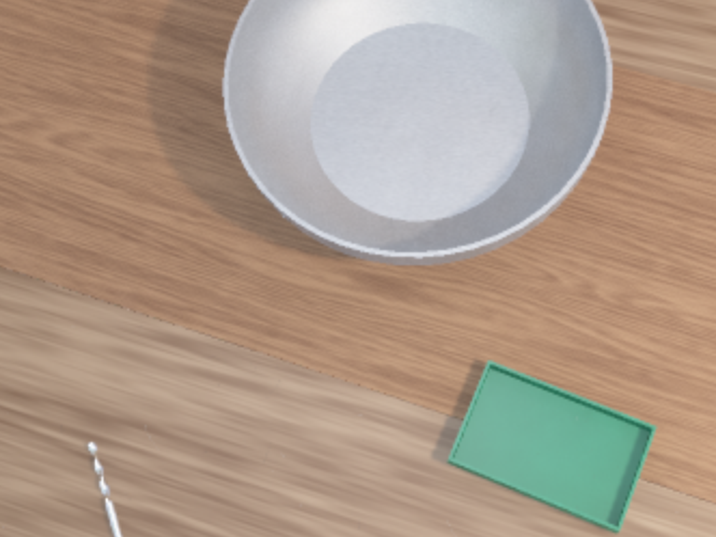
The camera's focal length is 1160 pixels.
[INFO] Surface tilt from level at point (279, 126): 37°
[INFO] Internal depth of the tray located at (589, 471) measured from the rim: 1.0cm
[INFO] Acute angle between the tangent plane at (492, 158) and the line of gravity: 90°
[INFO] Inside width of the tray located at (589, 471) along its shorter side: 5.2cm
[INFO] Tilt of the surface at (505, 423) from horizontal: 0°
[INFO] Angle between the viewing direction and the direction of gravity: 19°
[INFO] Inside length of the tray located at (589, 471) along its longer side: 8.6cm
